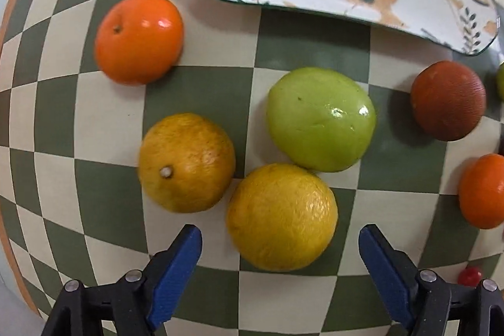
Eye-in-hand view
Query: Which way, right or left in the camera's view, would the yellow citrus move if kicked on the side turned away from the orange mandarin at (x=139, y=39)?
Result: left
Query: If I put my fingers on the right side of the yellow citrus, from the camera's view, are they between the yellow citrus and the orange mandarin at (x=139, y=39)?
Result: no
